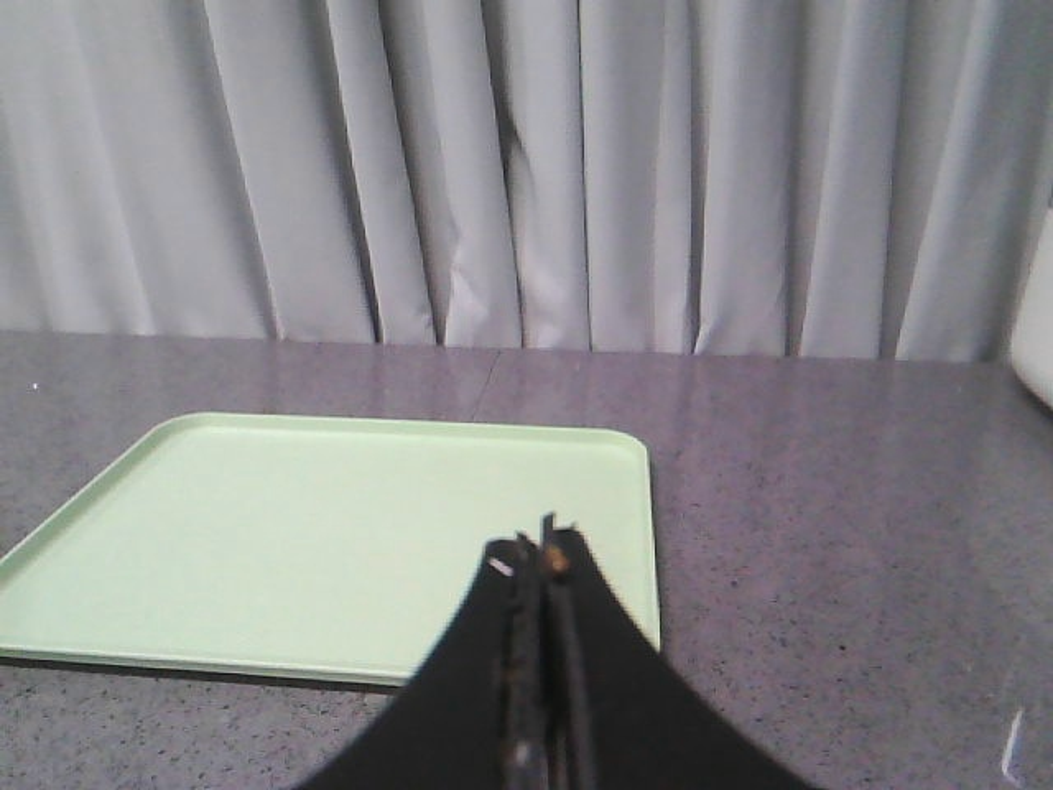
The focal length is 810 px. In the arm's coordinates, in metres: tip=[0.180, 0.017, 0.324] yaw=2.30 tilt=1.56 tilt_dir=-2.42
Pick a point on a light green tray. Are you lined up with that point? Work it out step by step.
Light green tray: pixel (331, 534)
Where the gripper would land if lowered straight down: below the picture
Offset right in the picture ≈ -0.132 m
Offset up in the picture ≈ 0.339 m
Picture right, in the arm's axes = (cos(yaw), sin(yaw)) = (cos(2.30), sin(2.30)) = (-0.666, 0.746)
Picture up, in the arm's axes = (-sin(yaw), cos(yaw)) = (-0.746, -0.666)
Move = offset right × picture right + offset up × picture up = -0.132 × (-0.666, 0.746) + 0.339 × (-0.746, -0.666) = (-0.165, -0.324) m
Target = tip + move = (0.180, 0.017) + (-0.165, -0.324) = (0.015, -0.307) m
Distance to move = √((-0.165)² + (-0.324)²) = 0.364 m
Lined up (within 0.02 m)? 0.364 ≥ 0.02, so no
